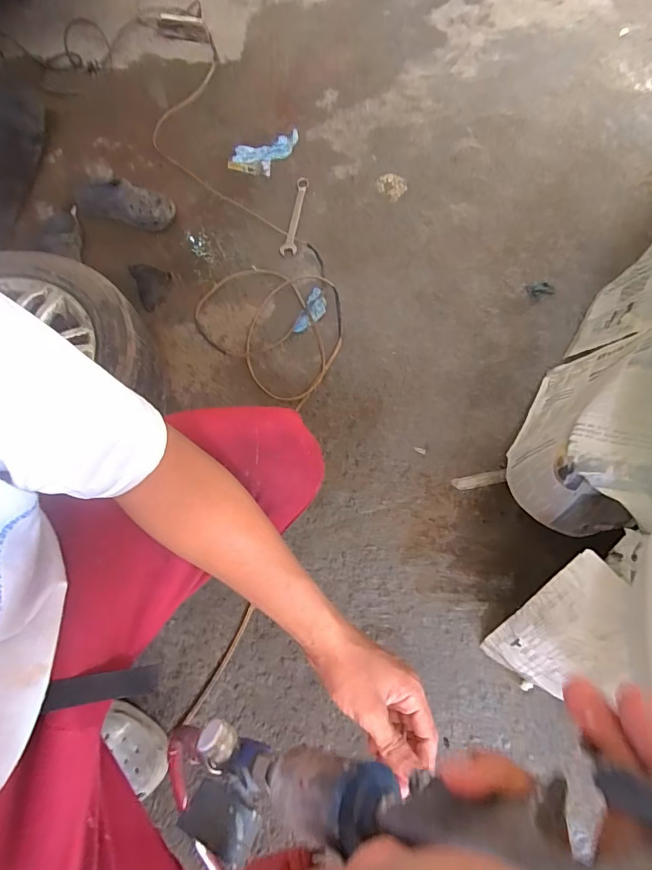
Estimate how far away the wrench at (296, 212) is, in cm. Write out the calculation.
Opposite edges: (301, 177), (287, 254)
Real size across the line of sight ≈ 20.2 cm
Size in the image = sqrt((301 - 287)^2 + (254 - 177)^2) = 78 px
Focal length ≈ 440 px
Depth = focal length * real size / size in the image = 440 * 20.2 / 78 = 113.9 cm
